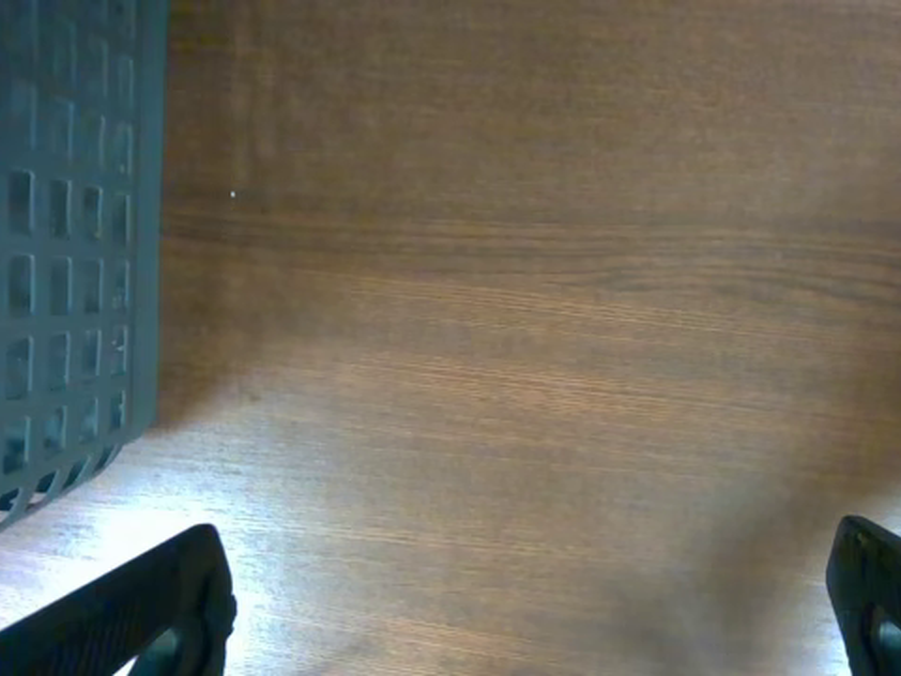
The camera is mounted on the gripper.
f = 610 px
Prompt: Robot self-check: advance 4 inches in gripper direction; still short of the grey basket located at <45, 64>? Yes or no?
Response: Yes.

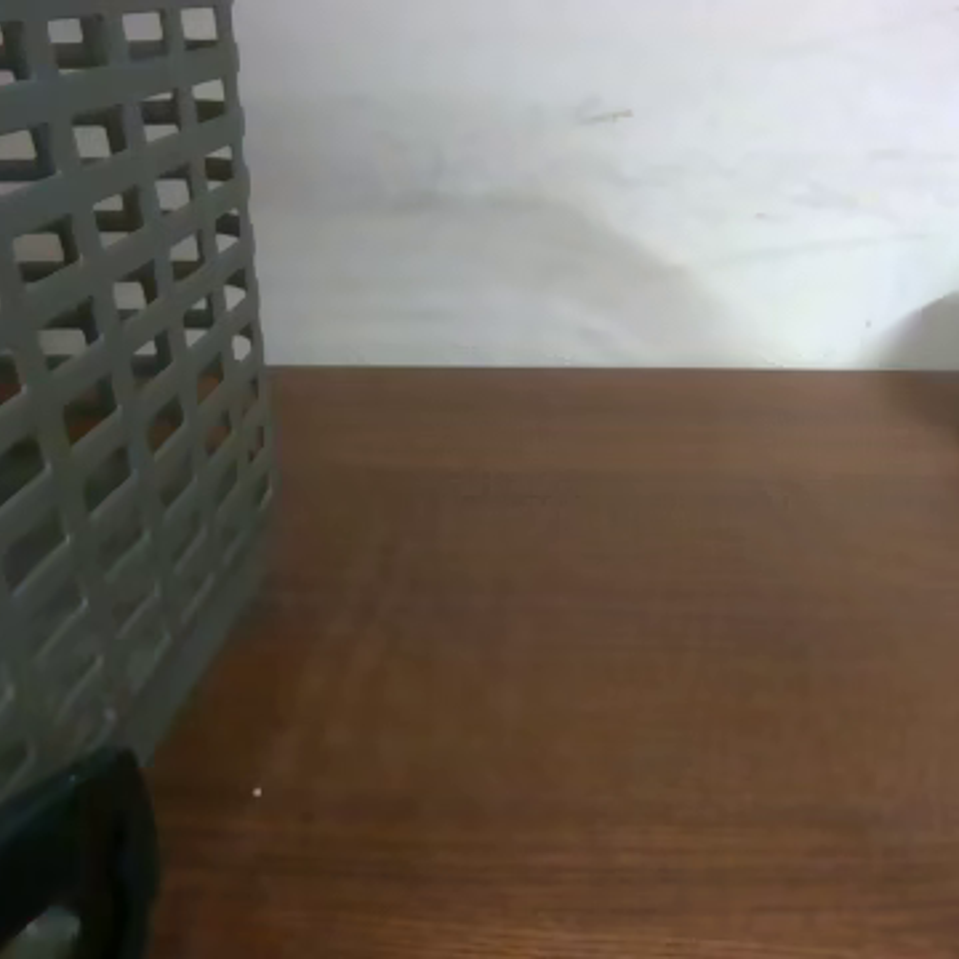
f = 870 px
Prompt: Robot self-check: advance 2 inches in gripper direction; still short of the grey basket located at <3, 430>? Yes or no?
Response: Yes.

